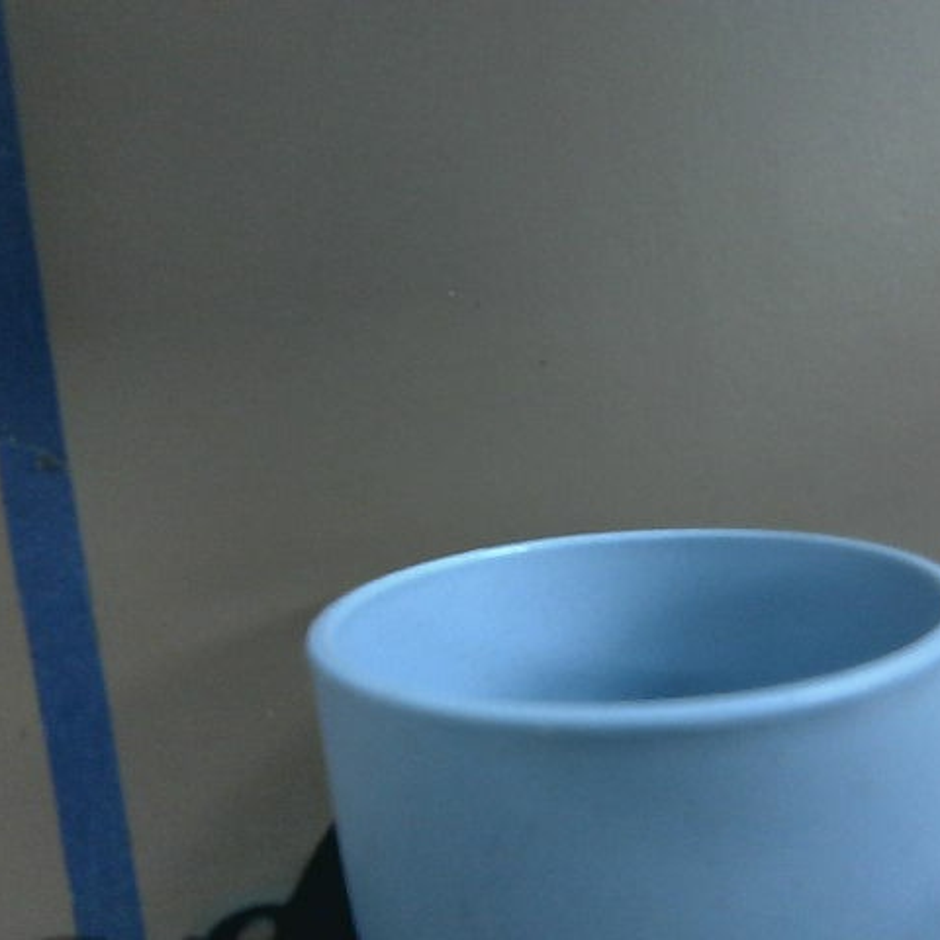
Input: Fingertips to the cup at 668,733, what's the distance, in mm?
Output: Distance is 76mm.
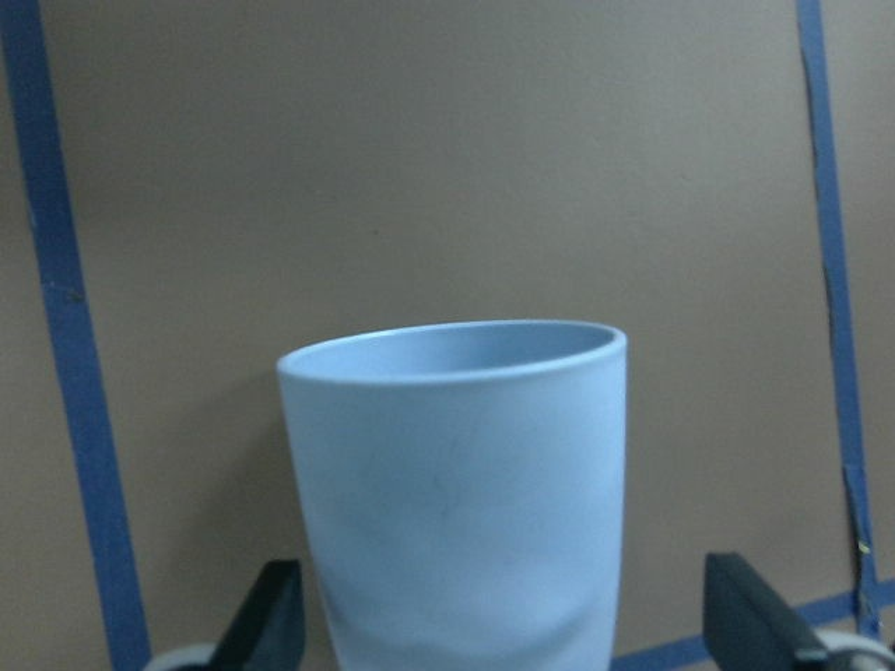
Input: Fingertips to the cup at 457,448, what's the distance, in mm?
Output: Distance is 53mm.
